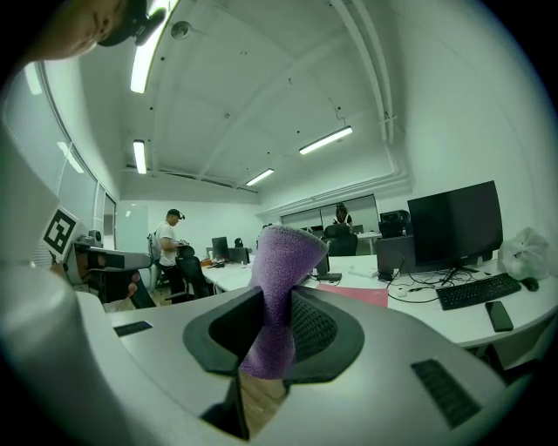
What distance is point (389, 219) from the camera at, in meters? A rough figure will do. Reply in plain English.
The distance from the camera to point (389, 219) is 2.17 m.

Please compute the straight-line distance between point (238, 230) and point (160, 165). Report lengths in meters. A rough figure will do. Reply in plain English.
The Euclidean distance from point (238, 230) to point (160, 165) measures 3.44 m.

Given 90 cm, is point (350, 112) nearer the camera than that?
no

